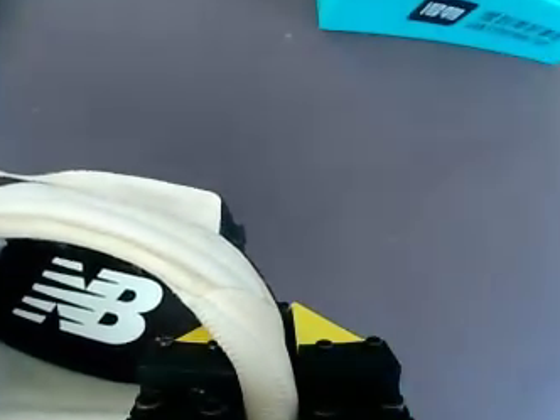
The point at x=515, y=34 and the point at x=491, y=218 differ in depth, and the closer of them is the point at x=515, y=34.
The point at x=437, y=282 and the point at x=54, y=93 differ in depth, and the closer of them is the point at x=54, y=93.
The camera sees the point at x=183, y=118 at a depth of 31.2 cm.
In camera coordinates, the point at x=447, y=115 has a depth of 34.7 cm.
The depth of the point at x=316, y=257 is 33.6 cm.
Between the point at x=183, y=118 and the point at x=437, y=282, the distance is 31.1 cm.
